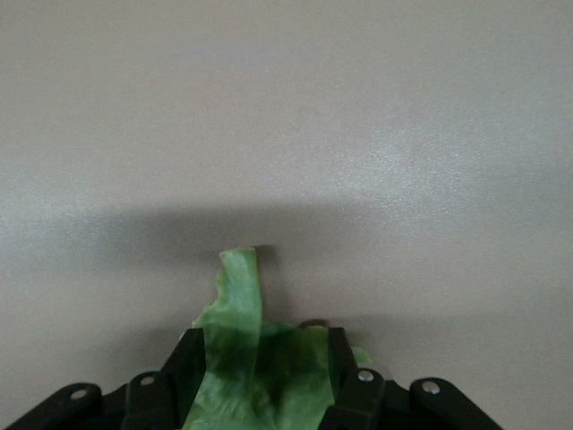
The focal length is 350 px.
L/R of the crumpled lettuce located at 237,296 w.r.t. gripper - Left
